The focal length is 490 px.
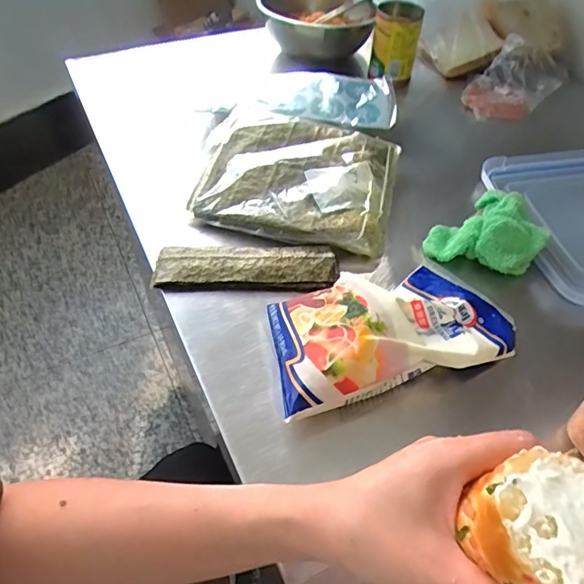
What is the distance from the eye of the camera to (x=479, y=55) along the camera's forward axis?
2.853 ft

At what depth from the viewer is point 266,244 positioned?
1.817ft

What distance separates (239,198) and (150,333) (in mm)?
1025

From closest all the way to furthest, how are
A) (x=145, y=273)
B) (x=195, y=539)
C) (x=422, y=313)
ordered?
(x=195, y=539)
(x=422, y=313)
(x=145, y=273)

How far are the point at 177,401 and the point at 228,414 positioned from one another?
99.1 cm

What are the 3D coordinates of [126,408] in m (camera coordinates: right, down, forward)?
(-0.453, 0.319, 1.343)

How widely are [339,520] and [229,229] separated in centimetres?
38.6

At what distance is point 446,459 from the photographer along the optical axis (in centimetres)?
25.6

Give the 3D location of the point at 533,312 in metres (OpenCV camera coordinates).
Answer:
(0.264, 0.022, 0.535)

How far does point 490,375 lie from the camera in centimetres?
46.9

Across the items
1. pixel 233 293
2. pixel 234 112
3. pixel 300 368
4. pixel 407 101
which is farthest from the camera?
pixel 407 101

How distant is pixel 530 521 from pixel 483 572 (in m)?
0.037

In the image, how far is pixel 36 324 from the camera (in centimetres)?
159.3

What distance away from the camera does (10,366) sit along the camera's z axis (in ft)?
4.872

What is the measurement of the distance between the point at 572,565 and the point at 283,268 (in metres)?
0.370

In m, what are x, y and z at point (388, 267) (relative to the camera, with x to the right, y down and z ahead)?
(0.108, -0.027, 0.546)

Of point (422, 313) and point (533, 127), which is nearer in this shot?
point (422, 313)

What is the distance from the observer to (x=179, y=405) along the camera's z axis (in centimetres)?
135.4

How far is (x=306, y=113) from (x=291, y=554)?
1.946 feet

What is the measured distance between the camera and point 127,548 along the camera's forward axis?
0.277 metres

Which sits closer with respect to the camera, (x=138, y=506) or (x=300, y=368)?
(x=138, y=506)

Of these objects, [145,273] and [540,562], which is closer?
[540,562]

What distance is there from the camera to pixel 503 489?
0.730 ft
